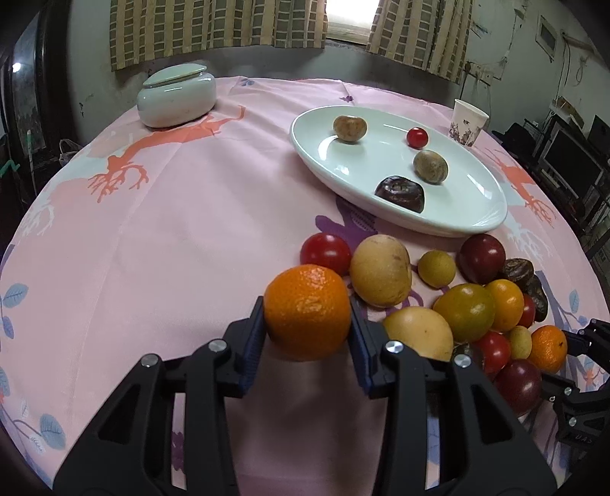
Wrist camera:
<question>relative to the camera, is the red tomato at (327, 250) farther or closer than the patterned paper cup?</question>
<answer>closer</answer>
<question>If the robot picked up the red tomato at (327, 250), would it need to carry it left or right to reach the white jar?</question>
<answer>left</answer>
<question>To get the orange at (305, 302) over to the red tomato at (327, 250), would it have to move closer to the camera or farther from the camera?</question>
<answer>farther</answer>
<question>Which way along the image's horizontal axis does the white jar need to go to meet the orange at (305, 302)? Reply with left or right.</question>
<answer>right</answer>
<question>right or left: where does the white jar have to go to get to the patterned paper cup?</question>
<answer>right</answer>
